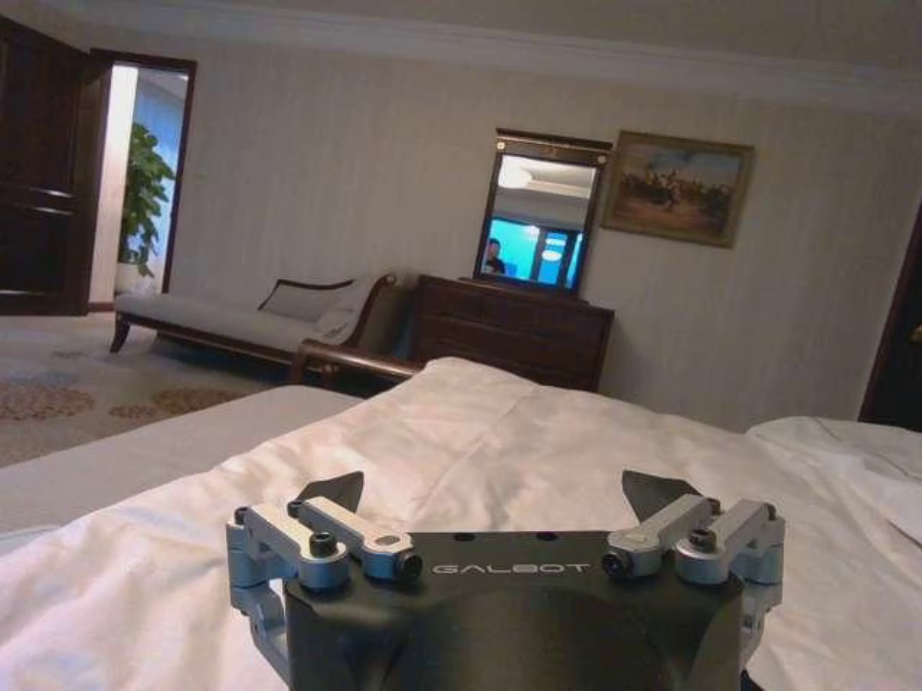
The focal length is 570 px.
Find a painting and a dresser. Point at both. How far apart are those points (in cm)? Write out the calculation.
Painting: at (677, 187), depth ≈ 339.3 cm
Dresser: at (549, 339), depth ≈ 316.8 cm
Difference across the image ≈ 121.7 cm
Depth difference = 339.3 − 316.8 = 22.5 cm
Total distance = √(difference across the image² + depth difference²) = √(121.7² + 22.5²) = 123.8 cm
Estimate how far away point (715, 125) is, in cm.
332.2
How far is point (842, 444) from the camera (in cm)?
135.8
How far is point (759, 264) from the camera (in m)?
3.34
